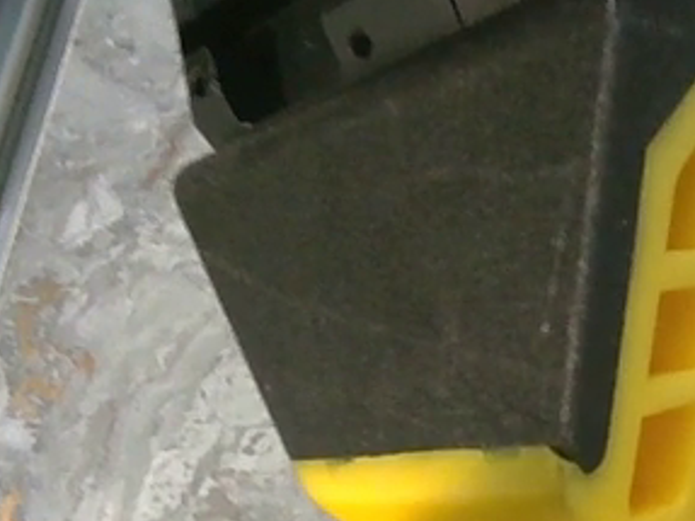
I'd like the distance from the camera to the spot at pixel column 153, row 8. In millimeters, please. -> Roughly 302 mm
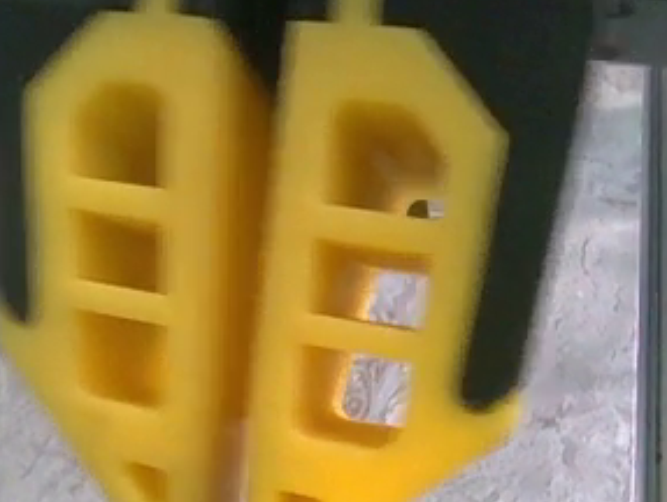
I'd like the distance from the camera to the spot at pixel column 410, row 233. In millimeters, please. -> Roughly 84 mm
